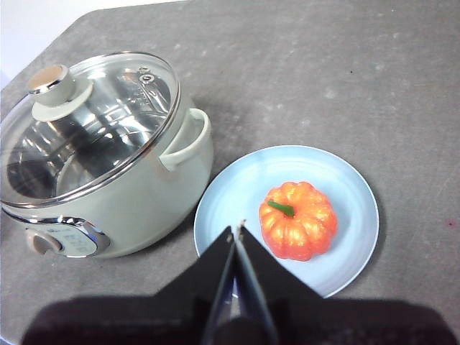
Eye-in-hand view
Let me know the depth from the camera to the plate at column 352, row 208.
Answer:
Close to 35.9cm.
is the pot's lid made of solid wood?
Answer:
No, it's clear with a metal rim.
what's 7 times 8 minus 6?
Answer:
It's 50.
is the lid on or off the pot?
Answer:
The lid is on the pot.
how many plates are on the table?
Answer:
There is one plate.
